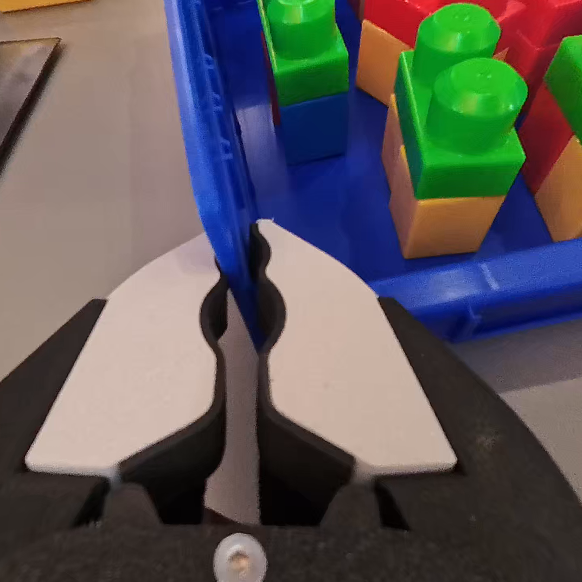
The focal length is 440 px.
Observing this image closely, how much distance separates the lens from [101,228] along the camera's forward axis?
0.710 ft

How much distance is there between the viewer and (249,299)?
0.123 meters

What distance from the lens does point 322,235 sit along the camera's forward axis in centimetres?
20.4

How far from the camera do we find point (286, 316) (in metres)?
0.091

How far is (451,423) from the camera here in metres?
0.073

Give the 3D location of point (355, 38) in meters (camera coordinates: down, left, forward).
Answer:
(-0.157, -0.038, 0.263)

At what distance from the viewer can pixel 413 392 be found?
3.06 inches

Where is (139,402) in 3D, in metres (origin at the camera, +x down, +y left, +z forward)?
(0.018, 0.025, 0.071)

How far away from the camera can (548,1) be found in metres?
0.176

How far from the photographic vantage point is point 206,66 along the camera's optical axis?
0.453 feet

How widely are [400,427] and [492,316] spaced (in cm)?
8.7

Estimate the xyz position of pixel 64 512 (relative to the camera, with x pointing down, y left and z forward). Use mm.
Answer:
(29, 30, 57)

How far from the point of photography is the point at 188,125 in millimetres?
104
